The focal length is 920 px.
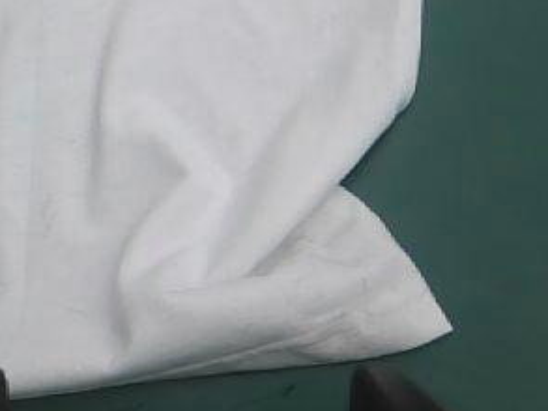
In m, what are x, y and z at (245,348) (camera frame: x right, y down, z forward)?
(-0.010, 0.052, 0.338)

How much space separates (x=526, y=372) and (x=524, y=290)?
0.029m

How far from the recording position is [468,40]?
365 millimetres

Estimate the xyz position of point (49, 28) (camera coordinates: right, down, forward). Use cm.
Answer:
(-9.3, -7.4, 37.5)

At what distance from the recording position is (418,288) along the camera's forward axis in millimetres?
342

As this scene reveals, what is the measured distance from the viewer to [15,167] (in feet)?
1.178

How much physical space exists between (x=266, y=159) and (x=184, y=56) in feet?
0.178

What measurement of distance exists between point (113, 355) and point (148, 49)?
12.3 cm

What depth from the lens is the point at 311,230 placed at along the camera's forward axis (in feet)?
1.144

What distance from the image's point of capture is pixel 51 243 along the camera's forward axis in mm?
351

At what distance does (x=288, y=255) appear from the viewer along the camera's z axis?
34.8 centimetres

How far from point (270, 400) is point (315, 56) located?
0.133 m

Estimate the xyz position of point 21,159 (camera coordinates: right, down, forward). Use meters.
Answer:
(-0.100, -0.018, 0.360)

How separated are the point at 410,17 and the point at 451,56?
22mm

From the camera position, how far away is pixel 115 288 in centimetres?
34.6

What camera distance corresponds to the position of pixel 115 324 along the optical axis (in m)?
0.343

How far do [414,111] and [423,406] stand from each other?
26.0cm

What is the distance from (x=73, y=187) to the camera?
0.357 m
